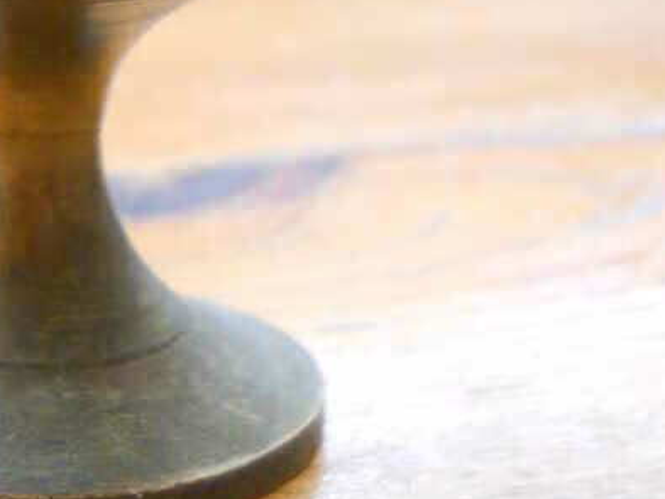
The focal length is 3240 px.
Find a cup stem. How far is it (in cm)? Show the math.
Location: (43, 203)
Edge pixels: (31, 9), (51, 362)
Apparent size = √((51 − 31)² + (362 − 9)²) = 354 px
Real size ≈ 2.3 cm
Depth = focal length × real size / apparent size = 3240 × 2.3 / 354 = 21.1 cm
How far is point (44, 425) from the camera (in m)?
0.20
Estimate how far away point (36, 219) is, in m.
0.21
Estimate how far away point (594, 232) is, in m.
0.24
